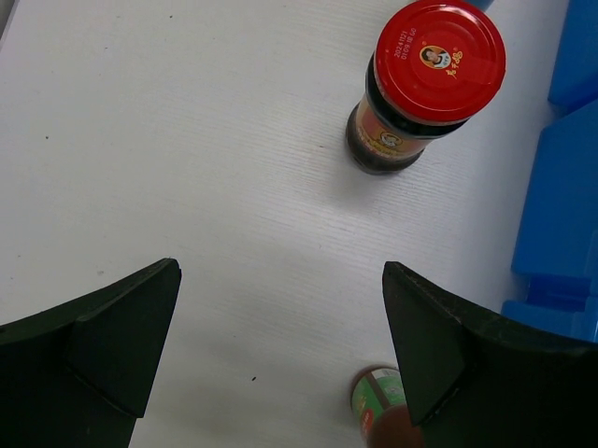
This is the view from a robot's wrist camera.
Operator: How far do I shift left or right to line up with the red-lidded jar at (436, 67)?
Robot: 7.8 cm right
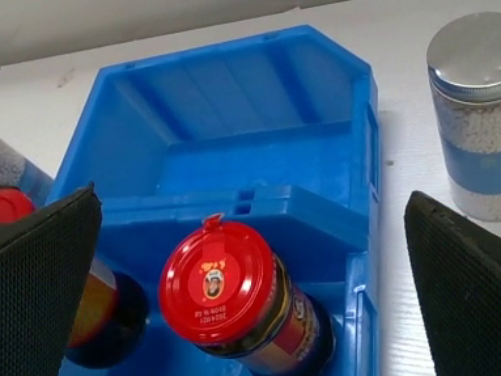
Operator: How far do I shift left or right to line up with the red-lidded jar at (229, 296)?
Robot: 1.5 cm left
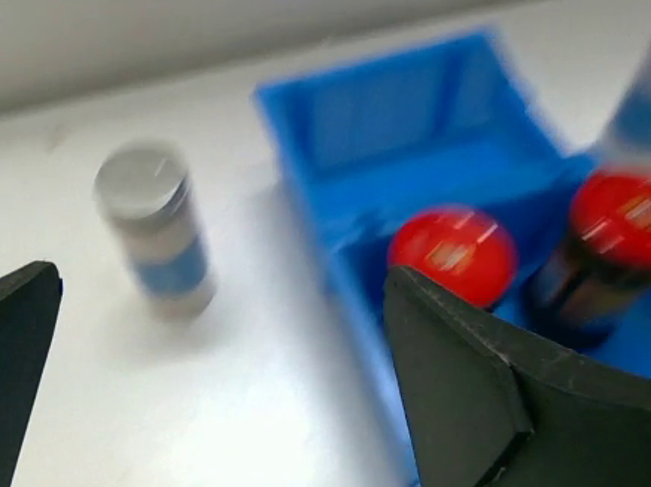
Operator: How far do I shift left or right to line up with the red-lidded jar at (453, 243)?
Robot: 12.5 cm right
